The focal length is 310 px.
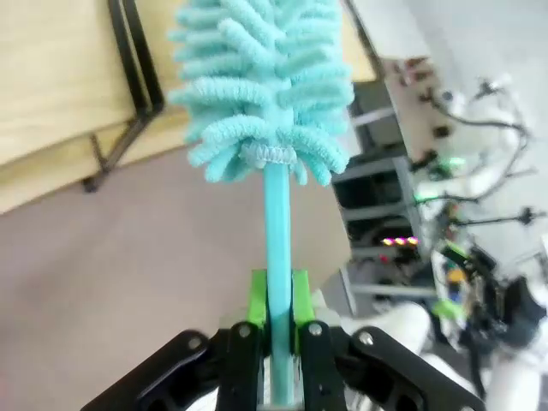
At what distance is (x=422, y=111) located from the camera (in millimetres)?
1717

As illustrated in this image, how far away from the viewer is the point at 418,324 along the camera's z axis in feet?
2.293

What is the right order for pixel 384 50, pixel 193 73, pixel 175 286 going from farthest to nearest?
pixel 384 50 > pixel 175 286 > pixel 193 73

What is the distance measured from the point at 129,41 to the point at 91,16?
1.84 inches

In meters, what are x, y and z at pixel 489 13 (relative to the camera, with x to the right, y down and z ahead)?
(1.956, -1.795, 1.921)

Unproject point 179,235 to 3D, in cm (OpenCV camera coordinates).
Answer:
(-18.4, 4.8, 58.3)

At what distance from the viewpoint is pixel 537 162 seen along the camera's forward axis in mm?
2107

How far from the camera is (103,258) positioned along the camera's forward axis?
482 millimetres

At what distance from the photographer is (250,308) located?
11.4cm

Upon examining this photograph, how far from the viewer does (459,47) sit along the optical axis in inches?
90.69

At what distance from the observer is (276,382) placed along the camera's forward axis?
119 millimetres

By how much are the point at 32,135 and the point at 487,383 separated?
65.8cm

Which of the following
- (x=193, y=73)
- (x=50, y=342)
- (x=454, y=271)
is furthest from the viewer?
(x=454, y=271)

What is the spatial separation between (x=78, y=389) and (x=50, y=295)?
0.179m

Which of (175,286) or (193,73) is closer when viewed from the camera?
(193,73)

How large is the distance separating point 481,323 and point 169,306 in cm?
51.7

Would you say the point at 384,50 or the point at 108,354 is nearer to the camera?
the point at 108,354

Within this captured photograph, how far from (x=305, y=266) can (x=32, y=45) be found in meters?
0.741

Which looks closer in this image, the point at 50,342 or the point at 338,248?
the point at 50,342

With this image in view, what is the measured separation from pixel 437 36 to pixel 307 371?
3293 millimetres

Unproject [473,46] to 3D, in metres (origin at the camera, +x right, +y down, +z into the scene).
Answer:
(1.863, -1.530, 2.197)

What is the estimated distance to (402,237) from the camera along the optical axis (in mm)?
2210

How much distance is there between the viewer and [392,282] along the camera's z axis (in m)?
2.571
